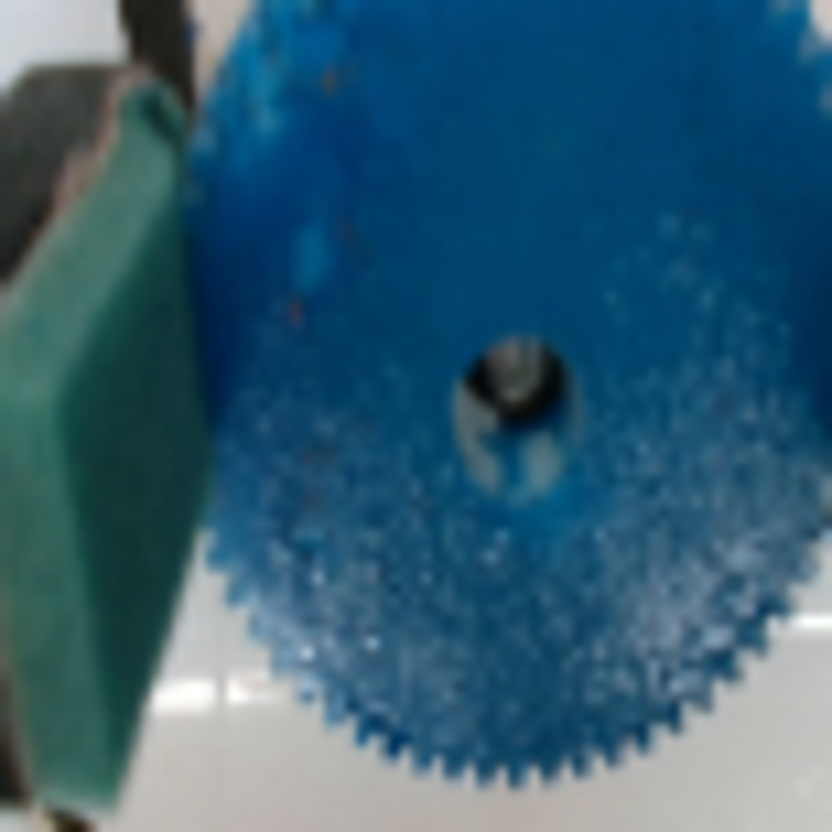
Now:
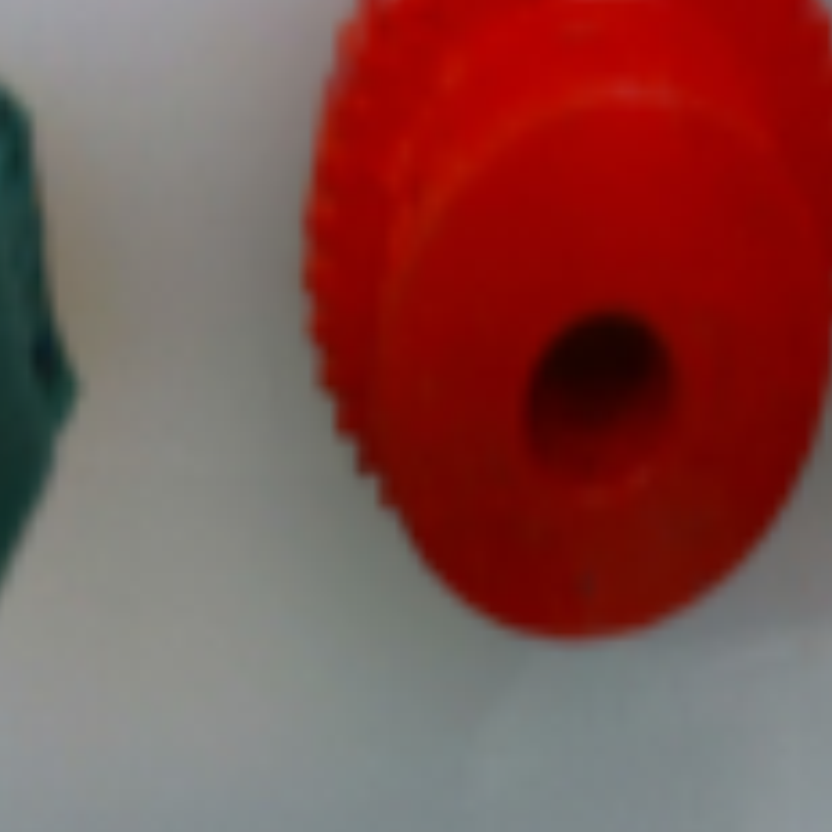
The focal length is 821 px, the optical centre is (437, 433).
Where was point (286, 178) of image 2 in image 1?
out of view
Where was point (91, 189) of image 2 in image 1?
out of view
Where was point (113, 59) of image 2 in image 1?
out of view
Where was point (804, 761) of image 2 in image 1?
out of view
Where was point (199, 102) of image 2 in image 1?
out of view
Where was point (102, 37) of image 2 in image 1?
out of view
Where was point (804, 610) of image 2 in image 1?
out of view
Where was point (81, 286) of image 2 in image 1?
out of view
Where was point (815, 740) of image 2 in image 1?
out of view
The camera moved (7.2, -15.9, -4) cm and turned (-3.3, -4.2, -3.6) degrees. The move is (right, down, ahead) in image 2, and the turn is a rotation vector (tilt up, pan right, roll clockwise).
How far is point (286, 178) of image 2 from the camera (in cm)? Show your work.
Match in image 1: out of view, so can't triangulate
Estimated depth ≈ 25.7 cm
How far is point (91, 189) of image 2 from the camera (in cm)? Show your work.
Match in image 1: out of view, so can't triangulate
Estimated depth ≈ 26.1 cm
